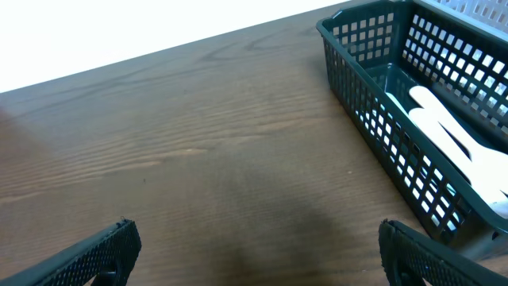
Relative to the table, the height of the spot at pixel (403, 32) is 50 mm.
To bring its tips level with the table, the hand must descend 134 mm.
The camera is 224 mm above the table.
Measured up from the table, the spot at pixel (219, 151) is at 0 mm.
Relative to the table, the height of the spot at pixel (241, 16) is 22 mm.
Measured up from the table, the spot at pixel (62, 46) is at 58 mm.
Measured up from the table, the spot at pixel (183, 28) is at 29 mm.
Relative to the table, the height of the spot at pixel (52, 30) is 90 mm.
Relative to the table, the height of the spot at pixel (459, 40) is 71 mm.
